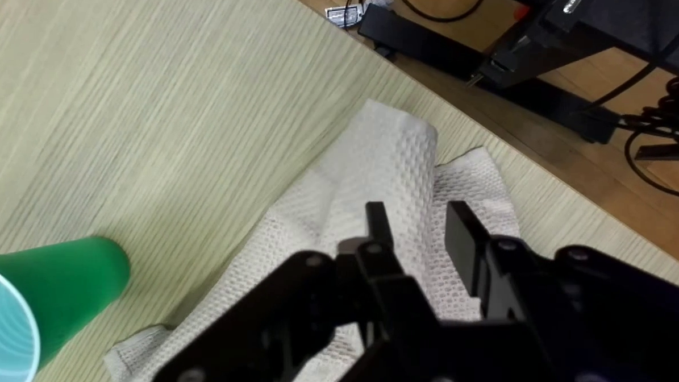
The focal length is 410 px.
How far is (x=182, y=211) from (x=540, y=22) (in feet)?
0.962

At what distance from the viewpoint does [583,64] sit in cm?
94.7

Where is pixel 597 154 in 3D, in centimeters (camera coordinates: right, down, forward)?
(61.1, -8.6, 97.8)

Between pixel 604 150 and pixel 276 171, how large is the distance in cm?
93.7

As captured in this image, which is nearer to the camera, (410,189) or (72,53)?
(410,189)

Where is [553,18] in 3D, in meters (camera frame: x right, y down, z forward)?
(0.125, -0.101, 0.240)

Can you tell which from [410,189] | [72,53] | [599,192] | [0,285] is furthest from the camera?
[599,192]

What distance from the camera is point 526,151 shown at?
1.000 metres

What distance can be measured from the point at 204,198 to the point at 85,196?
0.102m

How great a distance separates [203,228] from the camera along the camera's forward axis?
1.123 feet

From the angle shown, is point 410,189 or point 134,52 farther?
point 134,52

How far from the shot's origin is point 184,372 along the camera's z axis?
0.269 feet

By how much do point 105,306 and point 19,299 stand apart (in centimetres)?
10.3

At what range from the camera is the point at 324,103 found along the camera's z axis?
0.320 meters

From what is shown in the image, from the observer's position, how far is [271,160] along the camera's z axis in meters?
0.330

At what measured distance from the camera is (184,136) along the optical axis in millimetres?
333

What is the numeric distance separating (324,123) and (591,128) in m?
0.837

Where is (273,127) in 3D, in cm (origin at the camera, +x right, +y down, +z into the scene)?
(-5.2, -5.0, 32.6)

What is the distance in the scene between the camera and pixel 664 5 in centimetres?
27.6

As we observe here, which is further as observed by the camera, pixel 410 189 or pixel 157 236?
pixel 157 236

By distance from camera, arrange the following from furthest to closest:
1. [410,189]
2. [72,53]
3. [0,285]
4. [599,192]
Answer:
1. [599,192]
2. [72,53]
3. [0,285]
4. [410,189]

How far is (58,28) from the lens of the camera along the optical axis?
329mm

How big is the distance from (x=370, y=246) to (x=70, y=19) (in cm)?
33.7
